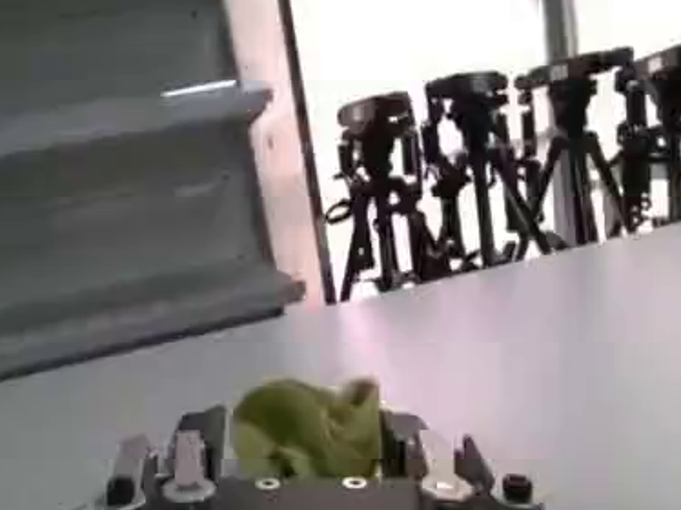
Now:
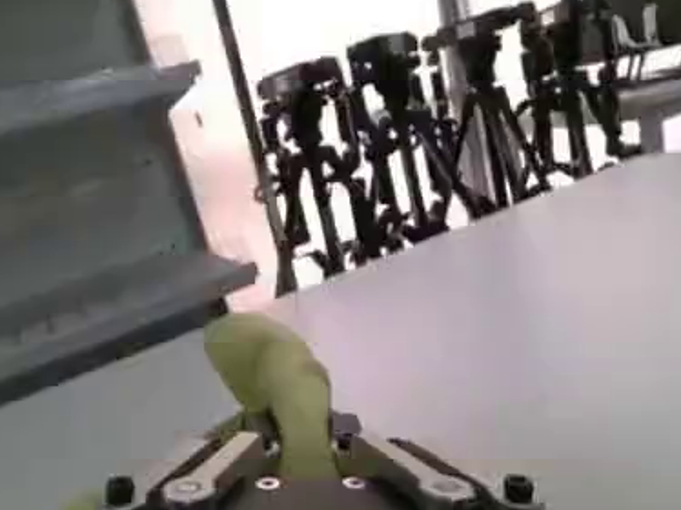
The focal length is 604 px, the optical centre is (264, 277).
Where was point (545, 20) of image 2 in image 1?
[652, 67]
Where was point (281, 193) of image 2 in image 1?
[350, 217]
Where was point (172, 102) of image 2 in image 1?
[249, 124]
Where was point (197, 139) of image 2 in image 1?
[270, 160]
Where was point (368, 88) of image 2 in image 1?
[445, 124]
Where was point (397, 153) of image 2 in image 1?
[470, 190]
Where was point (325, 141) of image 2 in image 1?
[394, 172]
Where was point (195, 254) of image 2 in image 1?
[261, 265]
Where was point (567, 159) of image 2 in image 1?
[663, 212]
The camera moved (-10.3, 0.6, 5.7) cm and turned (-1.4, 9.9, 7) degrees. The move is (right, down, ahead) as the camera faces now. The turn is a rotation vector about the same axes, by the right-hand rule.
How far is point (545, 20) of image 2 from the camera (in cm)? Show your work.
Match in image 1: (652, 67)
Lens distortion: small
With the camera's turn undone = (652, 67) rotated by (1.4, -9.9, -7) degrees = (495, 33)
Shift in x = 495 − 545 = -50 px
Pixels from centre = 495 − 264 = 231 px
Depth = (focal length × move right − pixels from centre × move ahead) / shift = (604 × (-10.3) − 231 × 5.7) / (-50) = (-6221.2 − 1316.7) / (-50) = -7537.9 / (-50) = 150.8 cm
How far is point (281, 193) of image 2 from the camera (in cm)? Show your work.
Match in image 1: (350, 217)
Lens distortion: small
With the camera's turn undone = (350, 217) rotated by (1.4, -9.9, -7) degrees = (237, 199)
Shift in x = 237 − 281 = -44 px
Pixels from centre = 237 − 264 = -27 px
Depth = (focal length × move right − pixels from centre × move ahead) / shift = (604 × (-10.3) − (-27) × 5.7) / (-44) = (-6221.2 − (-153.9)) / (-44) = -6067.3 / (-44) = 137.9 cm
